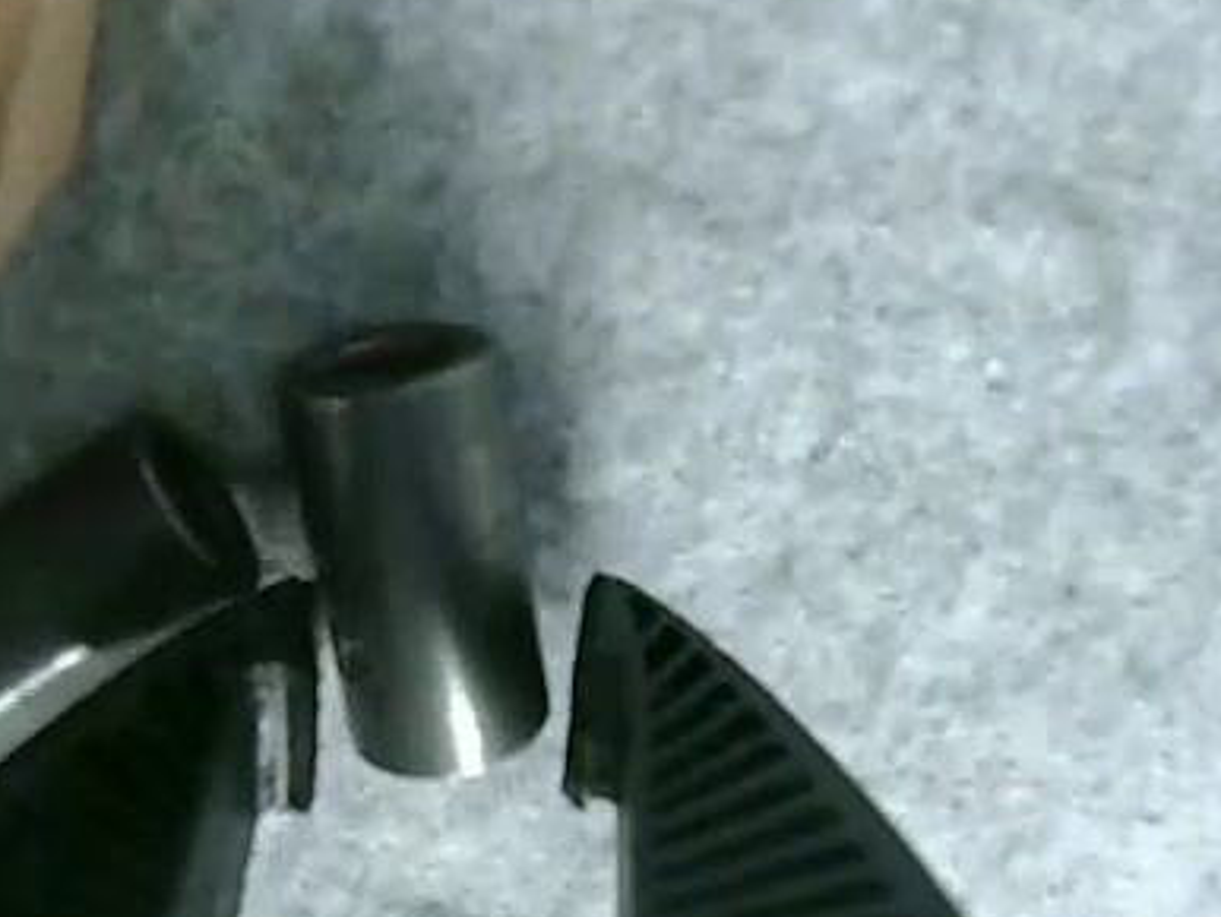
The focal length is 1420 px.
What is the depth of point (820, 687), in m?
0.13
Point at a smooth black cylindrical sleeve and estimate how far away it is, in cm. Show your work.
Position in the image: (393, 412)
Edge pixels: (320, 568), (523, 534)
Apparent size = sqrt((523 - 320)^2 + (568 - 534)^2) = 206 px
Physical size ≈ 1.6 cm
Distance = focal length * physical size / apparent size = 1420 * 1.6 / 206 = 11.0 cm
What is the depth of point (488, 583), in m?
0.11
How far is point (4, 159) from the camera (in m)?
0.07
